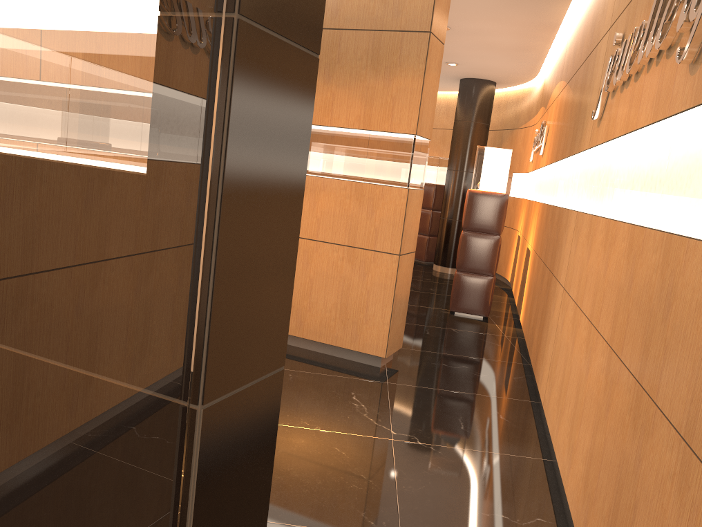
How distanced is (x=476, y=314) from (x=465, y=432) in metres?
3.52

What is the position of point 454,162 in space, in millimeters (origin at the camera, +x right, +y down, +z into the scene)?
(1768, -1733, 10485)

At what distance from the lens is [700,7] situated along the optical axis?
1.89m

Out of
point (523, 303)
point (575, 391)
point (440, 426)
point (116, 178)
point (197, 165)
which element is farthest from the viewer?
point (523, 303)

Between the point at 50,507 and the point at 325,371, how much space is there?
3.75 metres

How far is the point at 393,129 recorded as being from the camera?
4.67 metres

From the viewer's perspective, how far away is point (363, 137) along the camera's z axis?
477 cm

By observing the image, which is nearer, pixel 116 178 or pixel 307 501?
pixel 116 178

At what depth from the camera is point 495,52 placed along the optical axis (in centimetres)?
809

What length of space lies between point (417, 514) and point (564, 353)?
141cm

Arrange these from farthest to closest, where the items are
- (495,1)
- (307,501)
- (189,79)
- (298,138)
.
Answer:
(495,1), (307,501), (298,138), (189,79)

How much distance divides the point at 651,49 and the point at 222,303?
2057mm

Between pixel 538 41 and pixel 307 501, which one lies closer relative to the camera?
pixel 307 501

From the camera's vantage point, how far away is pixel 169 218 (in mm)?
1201

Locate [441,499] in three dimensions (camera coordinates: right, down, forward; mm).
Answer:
(440, 1152, 2994)

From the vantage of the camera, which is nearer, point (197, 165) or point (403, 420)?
point (197, 165)

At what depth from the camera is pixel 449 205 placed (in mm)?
10567

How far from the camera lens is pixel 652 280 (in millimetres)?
2101

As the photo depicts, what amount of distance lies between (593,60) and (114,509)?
169 inches

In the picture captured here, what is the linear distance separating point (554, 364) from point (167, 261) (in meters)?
3.29

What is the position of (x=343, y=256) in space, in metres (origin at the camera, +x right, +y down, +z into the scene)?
(-0.06, -0.06, 4.93)

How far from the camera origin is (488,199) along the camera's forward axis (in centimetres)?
707

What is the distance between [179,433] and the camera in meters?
1.39
